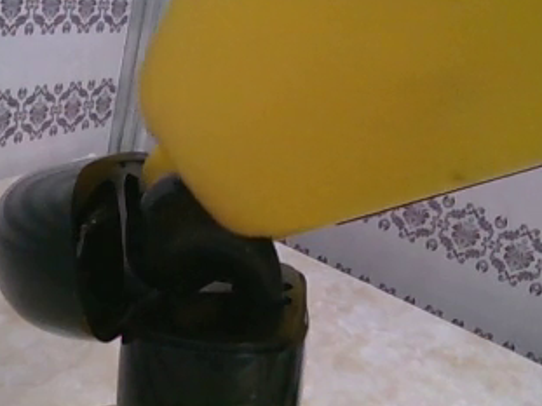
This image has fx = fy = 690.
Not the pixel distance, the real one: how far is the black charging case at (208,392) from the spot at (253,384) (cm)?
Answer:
As the crow flies, the black charging case at (208,392) to the spot at (253,384) is 0.5 centimetres.
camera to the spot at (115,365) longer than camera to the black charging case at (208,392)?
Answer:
yes
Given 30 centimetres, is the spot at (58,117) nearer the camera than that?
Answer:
no
